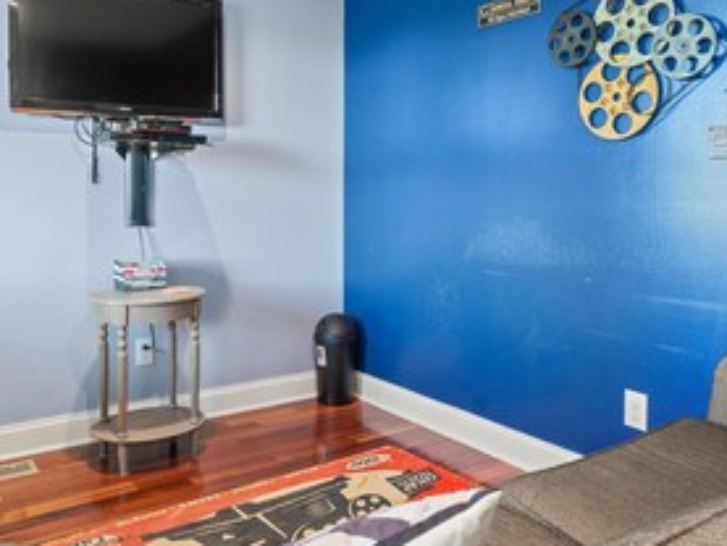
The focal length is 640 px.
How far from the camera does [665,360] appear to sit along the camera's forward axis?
7.97 feet

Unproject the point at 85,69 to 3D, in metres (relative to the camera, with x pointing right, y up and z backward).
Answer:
(-1.25, 0.91, -2.67)

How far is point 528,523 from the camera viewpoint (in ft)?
5.16

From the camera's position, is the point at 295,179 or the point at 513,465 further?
the point at 295,179

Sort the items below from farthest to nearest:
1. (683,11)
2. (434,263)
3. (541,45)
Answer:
(434,263), (541,45), (683,11)

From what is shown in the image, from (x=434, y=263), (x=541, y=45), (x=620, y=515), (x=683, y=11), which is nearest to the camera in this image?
(x=620, y=515)

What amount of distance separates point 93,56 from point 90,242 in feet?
2.83

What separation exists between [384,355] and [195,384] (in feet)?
3.64

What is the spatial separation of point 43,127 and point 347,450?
201 cm

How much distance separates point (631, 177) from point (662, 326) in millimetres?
541

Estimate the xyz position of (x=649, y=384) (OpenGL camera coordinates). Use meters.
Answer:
(1.01, -0.37, -2.48)

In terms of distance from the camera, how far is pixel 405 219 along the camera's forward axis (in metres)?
3.41

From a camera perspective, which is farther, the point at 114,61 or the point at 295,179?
the point at 295,179

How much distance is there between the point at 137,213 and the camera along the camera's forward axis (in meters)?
2.83

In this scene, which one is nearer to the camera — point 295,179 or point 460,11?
point 460,11

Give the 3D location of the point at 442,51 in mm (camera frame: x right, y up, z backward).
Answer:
(373, 1107, -3088)

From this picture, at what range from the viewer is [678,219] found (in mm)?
2323

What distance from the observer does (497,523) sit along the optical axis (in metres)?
1.59

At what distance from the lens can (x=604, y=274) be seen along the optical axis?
2565 millimetres

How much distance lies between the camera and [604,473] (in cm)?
174

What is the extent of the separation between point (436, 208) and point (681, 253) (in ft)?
3.89

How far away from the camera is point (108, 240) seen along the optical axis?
9.80 feet

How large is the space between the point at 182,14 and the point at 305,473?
7.10ft
